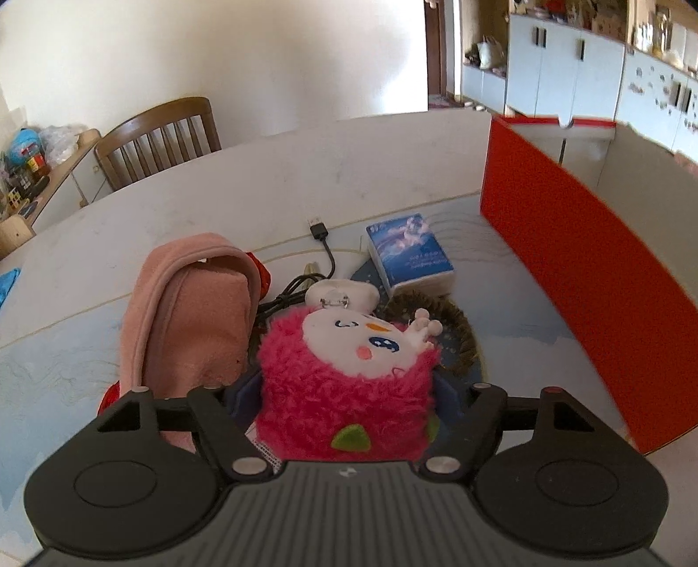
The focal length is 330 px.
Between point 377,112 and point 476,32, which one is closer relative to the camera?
point 377,112

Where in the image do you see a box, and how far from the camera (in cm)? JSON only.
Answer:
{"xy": [584, 296], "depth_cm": 19.1}

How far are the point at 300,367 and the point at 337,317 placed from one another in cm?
3.5

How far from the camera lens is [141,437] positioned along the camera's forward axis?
0.199ft

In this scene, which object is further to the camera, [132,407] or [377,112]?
[377,112]

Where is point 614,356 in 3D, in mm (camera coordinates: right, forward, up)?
(184, 170, -49)

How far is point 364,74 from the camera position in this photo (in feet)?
3.535

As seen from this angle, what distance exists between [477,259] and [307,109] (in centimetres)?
108.6

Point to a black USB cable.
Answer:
(319, 231)

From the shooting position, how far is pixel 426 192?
35.7 cm

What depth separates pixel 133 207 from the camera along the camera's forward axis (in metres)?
0.434

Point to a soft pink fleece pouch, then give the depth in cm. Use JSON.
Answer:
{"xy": [192, 318], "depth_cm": 17.3}

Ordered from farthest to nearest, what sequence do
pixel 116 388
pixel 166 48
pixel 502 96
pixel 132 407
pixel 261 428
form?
pixel 502 96
pixel 166 48
pixel 116 388
pixel 261 428
pixel 132 407

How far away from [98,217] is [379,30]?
3.676 feet

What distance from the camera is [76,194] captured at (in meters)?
0.697

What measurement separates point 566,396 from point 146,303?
197 mm

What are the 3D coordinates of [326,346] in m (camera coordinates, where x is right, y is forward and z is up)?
(-0.009, 0.128, -0.025)

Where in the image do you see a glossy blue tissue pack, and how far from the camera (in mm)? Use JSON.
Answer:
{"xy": [410, 254], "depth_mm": 251}

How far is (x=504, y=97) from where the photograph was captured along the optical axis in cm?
214.2

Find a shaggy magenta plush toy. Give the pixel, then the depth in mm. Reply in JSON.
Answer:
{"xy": [346, 393], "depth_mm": 111}

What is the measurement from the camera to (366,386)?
0.113m

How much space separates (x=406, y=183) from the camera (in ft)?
1.223
